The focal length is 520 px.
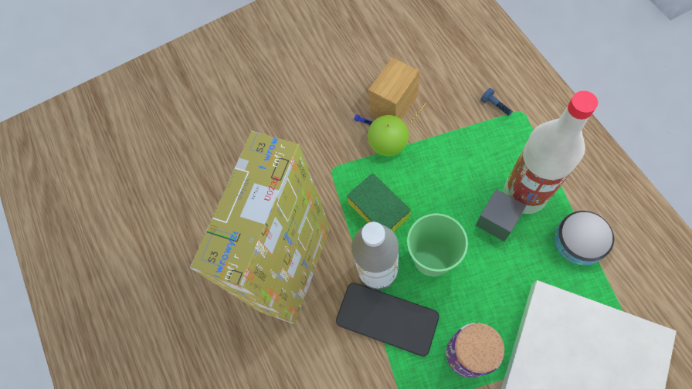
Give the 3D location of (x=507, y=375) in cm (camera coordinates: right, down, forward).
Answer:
(24.2, 27.1, 77.2)

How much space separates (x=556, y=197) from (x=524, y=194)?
4.18 inches

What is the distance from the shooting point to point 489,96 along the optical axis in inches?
37.37

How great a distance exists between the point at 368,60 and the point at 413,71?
5.86 inches

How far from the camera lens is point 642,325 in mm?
772

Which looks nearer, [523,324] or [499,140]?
[523,324]

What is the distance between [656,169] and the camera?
1.797 metres

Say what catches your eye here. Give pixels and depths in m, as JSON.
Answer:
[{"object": "cup", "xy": [436, 244], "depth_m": 0.873}, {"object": "bottle", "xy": [551, 154], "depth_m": 0.698}, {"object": "jar", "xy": [475, 350], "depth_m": 0.694}]

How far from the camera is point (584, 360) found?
76.1cm

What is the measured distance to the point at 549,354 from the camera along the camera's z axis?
768 mm

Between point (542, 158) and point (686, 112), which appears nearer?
point (542, 158)

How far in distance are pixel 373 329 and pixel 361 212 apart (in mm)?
195

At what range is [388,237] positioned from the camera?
2.318ft

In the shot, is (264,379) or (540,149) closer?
(540,149)

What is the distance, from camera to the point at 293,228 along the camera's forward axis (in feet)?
2.234

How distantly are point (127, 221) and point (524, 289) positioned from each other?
2.313ft

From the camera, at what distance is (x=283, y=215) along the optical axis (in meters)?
0.626

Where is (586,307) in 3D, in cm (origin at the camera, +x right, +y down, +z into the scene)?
(36.8, 17.3, 78.8)
